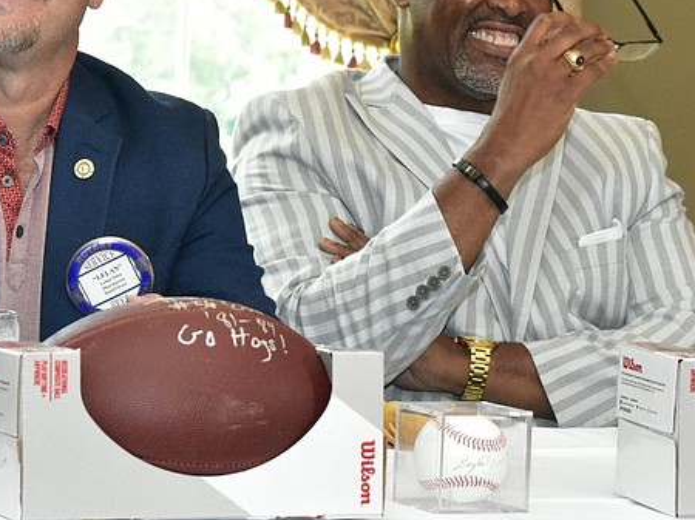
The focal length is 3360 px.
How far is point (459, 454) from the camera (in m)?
2.638
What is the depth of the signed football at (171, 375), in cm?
256.1
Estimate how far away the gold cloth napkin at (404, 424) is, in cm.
268.9
